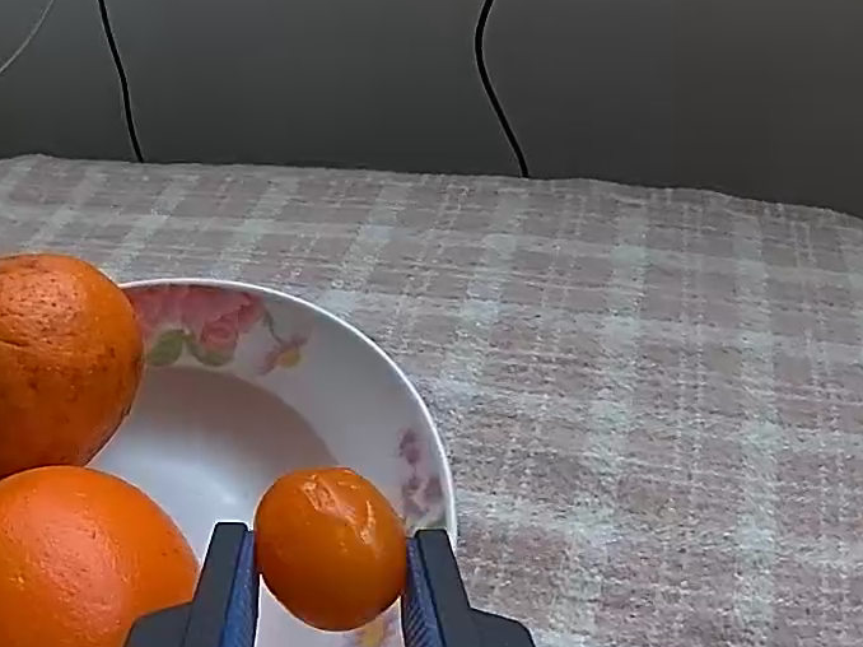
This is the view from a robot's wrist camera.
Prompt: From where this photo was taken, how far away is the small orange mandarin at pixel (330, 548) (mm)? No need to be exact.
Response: 110

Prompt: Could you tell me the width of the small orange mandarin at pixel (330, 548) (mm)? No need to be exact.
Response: 23

